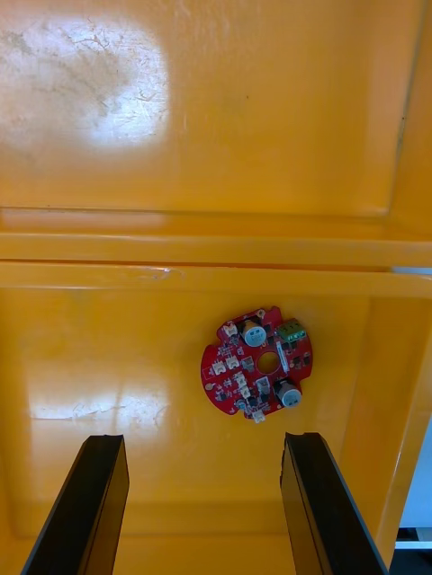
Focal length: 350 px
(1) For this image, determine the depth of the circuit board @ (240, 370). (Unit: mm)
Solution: 271
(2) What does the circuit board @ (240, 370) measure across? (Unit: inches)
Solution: 3.5
